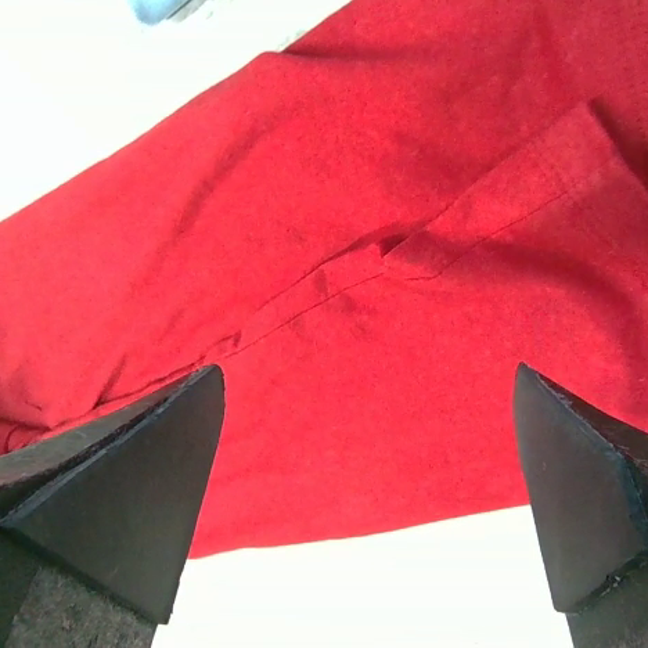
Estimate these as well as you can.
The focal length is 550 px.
### I need to know whether the red cloth @ (388,316) is less than 20 cm from the hand's fingertips. Return JSON.
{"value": true}

